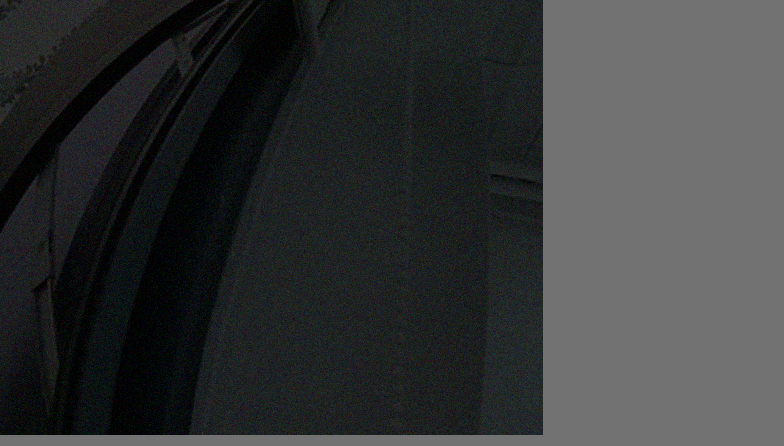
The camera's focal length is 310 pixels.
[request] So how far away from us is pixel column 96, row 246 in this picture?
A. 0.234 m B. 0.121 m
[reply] A.
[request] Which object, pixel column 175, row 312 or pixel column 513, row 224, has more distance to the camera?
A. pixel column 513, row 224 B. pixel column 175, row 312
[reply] A.
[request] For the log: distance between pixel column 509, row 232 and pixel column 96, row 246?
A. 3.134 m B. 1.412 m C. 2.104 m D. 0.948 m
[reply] C.
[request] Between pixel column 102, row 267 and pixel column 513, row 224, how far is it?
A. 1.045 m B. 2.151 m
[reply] B.
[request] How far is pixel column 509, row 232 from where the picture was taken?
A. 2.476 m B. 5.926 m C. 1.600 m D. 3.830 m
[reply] C.
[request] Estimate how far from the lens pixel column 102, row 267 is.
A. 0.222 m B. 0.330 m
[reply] A.
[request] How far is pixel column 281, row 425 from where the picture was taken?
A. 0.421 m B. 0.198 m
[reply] B.
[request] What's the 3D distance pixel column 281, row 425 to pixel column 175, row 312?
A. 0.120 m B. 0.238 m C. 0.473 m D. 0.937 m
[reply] A.
